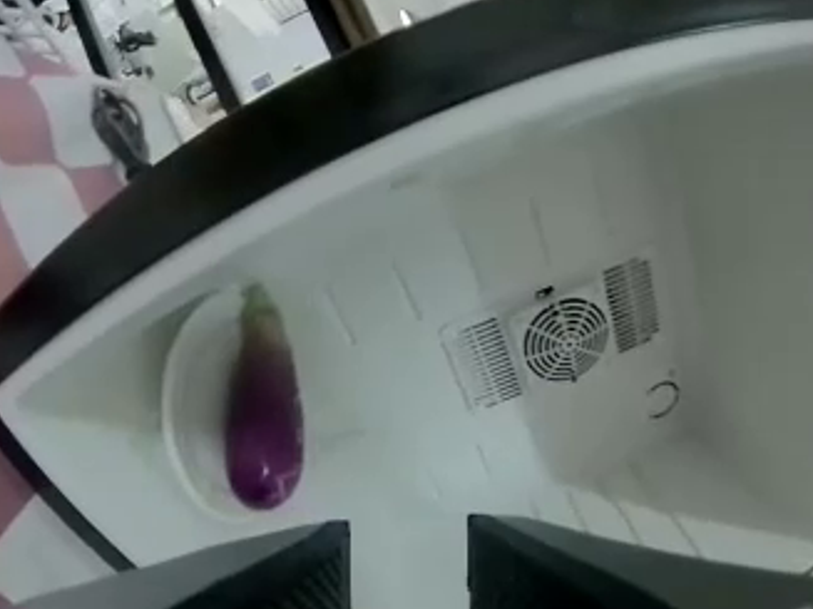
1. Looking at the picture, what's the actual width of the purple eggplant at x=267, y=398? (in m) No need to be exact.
0.05 m
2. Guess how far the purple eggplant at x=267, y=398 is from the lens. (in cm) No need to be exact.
23 cm
